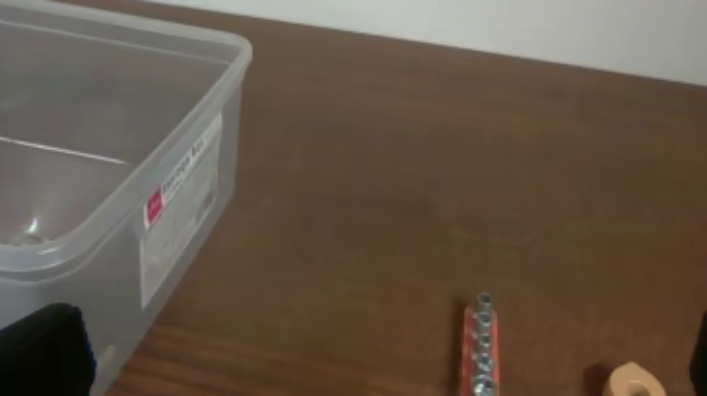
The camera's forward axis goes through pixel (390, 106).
Prompt: position of the printed label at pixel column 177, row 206 wrt camera, x forward, y right, z down, units cm?
Response: [28.0, -9.5, 4.5]

